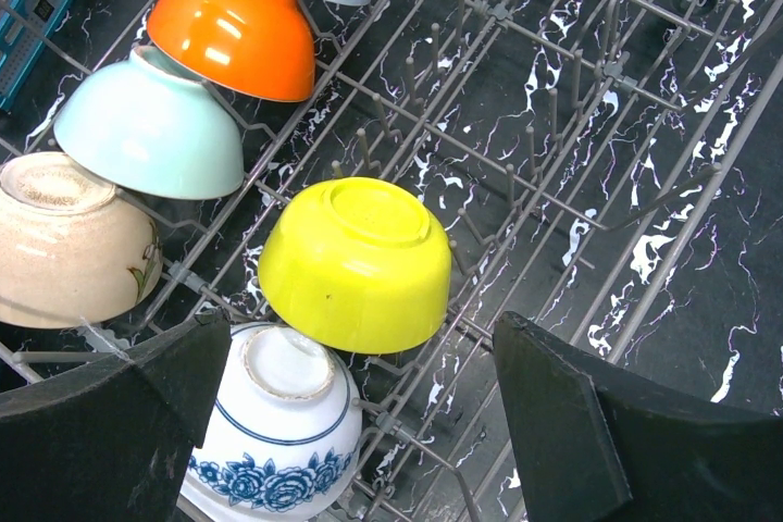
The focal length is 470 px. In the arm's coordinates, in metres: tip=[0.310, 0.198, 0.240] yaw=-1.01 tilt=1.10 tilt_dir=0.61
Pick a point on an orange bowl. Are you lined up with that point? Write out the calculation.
Orange bowl: pixel (238, 40)
Going straight down, the gripper lands at: (380, 340)
Offset right in the image ≈ -0.088 m
Offset up in the image ≈ 0.187 m
Image right, in the arm's axes = (cos(yaw), sin(yaw)) = (cos(-1.01), sin(-1.01)) = (0.532, -0.847)
Image up, in the arm's axes = (-sin(yaw), cos(yaw)) = (0.847, 0.532)
Move = offset right × image right + offset up × image up = -0.088 × (0.532, -0.847) + 0.187 × (0.847, 0.532) = (0.112, 0.174) m
New position = tip + move = (0.310, 0.198) + (0.112, 0.174) = (0.422, 0.372) m
Distance to move = √(0.112² + 0.174²) = 0.207 m
Lined up (within 0.02 m)? 0.207 ≥ 0.02, so no
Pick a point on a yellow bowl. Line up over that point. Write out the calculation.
Yellow bowl: pixel (353, 266)
Going straight down, the gripper lands at: (380, 340)
Offset right in the image ≈ -0.011 m
Offset up in the image ≈ 0.034 m
Image right, in the arm's axes = (cos(yaw), sin(yaw)) = (cos(-1.01), sin(-1.01)) = (0.532, -0.847)
Image up, in the arm's axes = (-sin(yaw), cos(yaw)) = (0.847, 0.532)
Move = offset right × image right + offset up × image up = -0.011 × (0.532, -0.847) + 0.034 × (0.847, 0.532) = (0.023, 0.027) m
New position = tip + move = (0.310, 0.198) + (0.023, 0.027) = (0.333, 0.225) m
Distance to move = √(0.023² + 0.027²) = 0.035 m
Lined up already (within 0.02 m)? 0.035 ≥ 0.02, so no
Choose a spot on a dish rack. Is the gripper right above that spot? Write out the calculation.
Dish rack: pixel (584, 97)
Going straight down, the gripper lands at: (380, 340)
Offset right in the image ≈ 0.163 m
Offset up in the image ≈ 0.209 m
Image right, in the arm's axes = (cos(yaw), sin(yaw)) = (cos(-1.01), sin(-1.01)) = (0.532, -0.847)
Image up, in the arm's axes = (-sin(yaw), cos(yaw)) = (0.847, 0.532)
Move = offset right × image right + offset up × image up = 0.163 × (0.532, -0.847) + 0.209 × (0.847, 0.532) = (0.264, -0.027) m
New position = tip + move = (0.310, 0.198) + (0.264, -0.027) = (0.574, 0.171) m
Distance to move = √(0.264² + (-0.027)²) = 0.265 m
Lined up (within 0.02 m)? 0.265 ≥ 0.02, so no
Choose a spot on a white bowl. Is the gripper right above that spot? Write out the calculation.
White bowl: pixel (271, 472)
Going straight down, the gripper lands at: (380, 340)
Offset right in the image ≈ -0.049 m
Offset up in the image ≈ -0.060 m
Image right, in the arm's axes = (cos(yaw), sin(yaw)) = (cos(-1.01), sin(-1.01)) = (0.532, -0.847)
Image up, in the arm's axes = (-sin(yaw), cos(yaw)) = (0.847, 0.532)
Move = offset right × image right + offset up × image up = -0.049 × (0.532, -0.847) + (-0.060) × (0.847, 0.532) = (-0.077, 0.010) m
New position = tip + move = (0.310, 0.198) + (-0.077, 0.010) = (0.233, 0.208) m
Distance to move = √((-0.077)² + 0.010²) = 0.078 m
Lined up (within 0.02 m)? 0.078 ≥ 0.02, so no
